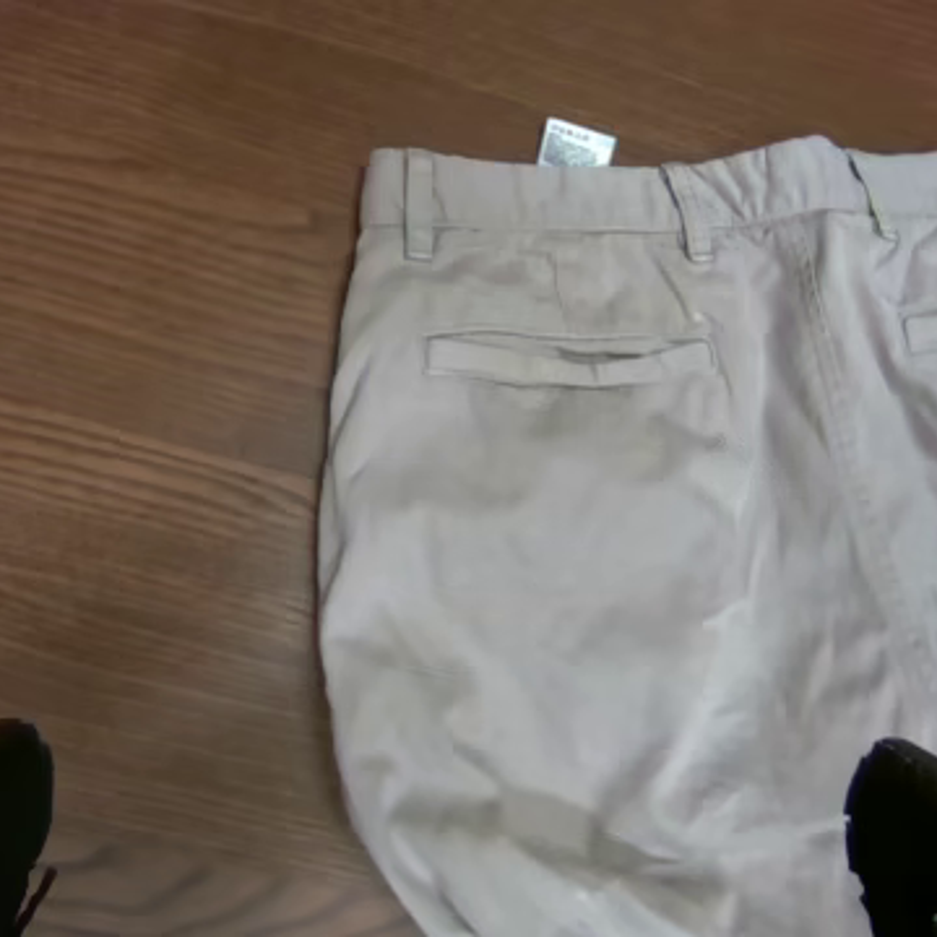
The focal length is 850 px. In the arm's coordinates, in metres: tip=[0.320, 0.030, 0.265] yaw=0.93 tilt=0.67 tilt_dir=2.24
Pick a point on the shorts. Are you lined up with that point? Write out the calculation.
Shorts: at (802, 472)
Where the gripper would land if lowered straight down: (320, 669)
Offset right in the picture ≈ 0.234 m
Offset up in the picture ≈ 0.097 m
Picture right, in the arm's axes = (cos(yaw), sin(yaw)) = (cos(0.93), sin(0.93)) = (0.598, 0.802)
Picture up, in the arm's axes = (-sin(yaw), cos(yaw)) = (-0.802, 0.598)
Move = offset right × picture right + offset up × picture up = 0.234 × (0.598, 0.802) + 0.097 × (-0.802, 0.598) = (0.062, 0.246) m
Goal = tip + move = (0.320, 0.030) + (0.062, 0.246) = (0.382, 0.276) m
Length of the move = √(0.062² + 0.246²) = 0.254 m
Lined up (within 0.02 m)? 0.254 ≥ 0.02, so no
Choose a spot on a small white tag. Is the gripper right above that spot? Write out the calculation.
Small white tag: at (571, 144)
Where the gripper would land if lowered straight down: (320, 669)
Offset right in the picture ≈ 0.115 m
Offset up in the picture ≈ 0.261 m
Picture right, in the arm's axes = (cos(yaw), sin(yaw)) = (cos(0.93), sin(0.93)) = (0.598, 0.802)
Picture up, in the arm's axes = (-sin(yaw), cos(yaw)) = (-0.802, 0.598)
Move = offset right × picture right + offset up × picture up = 0.115 × (0.598, 0.802) + 0.261 × (-0.802, 0.598) = (-0.141, 0.248) m
Goal = tip + move = (0.320, 0.030) + (-0.141, 0.248) = (0.179, 0.278) m
Length of the move = √((-0.141)² + 0.248²) = 0.285 m
Lined up (within 0.02 m)? 0.285 ≥ 0.02, so no
